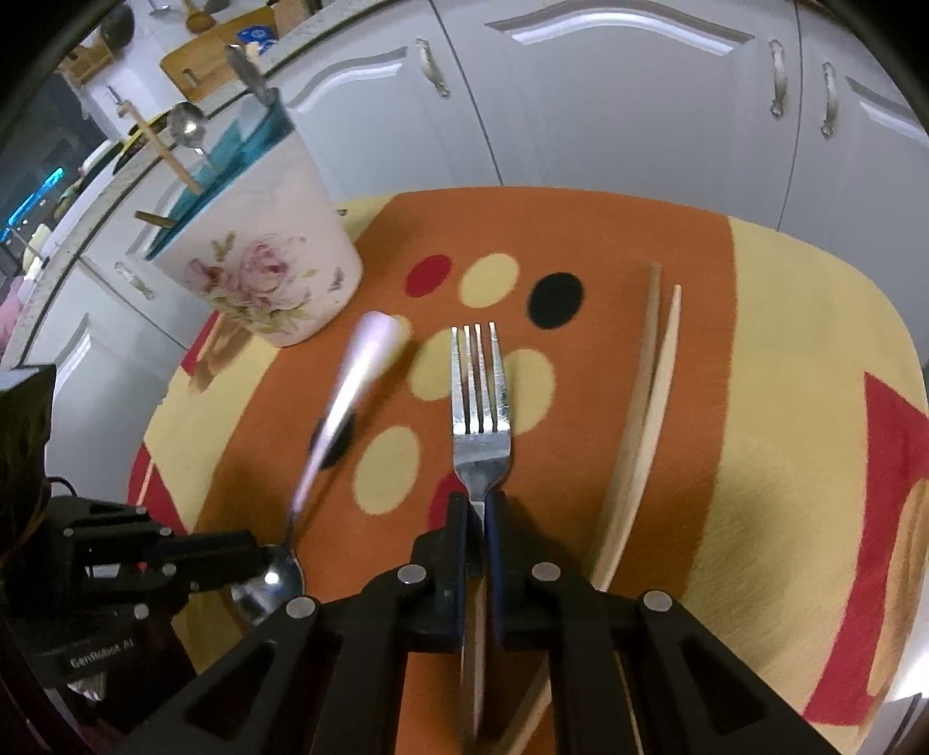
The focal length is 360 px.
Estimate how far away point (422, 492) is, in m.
0.143
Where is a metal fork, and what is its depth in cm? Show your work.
Pixel: (482, 428)
Opposite edges: (452, 428), (510, 426)
Size in pixels = √((510 − 452)² + (428 − 426)²) = 58 px
Actual size ≈ 2.3 cm
Depth = focal length × actual size ÷ size in pixels = 360 × 2.3 ÷ 58 = 14.3 cm
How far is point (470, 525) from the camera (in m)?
0.121
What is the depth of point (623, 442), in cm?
12.5
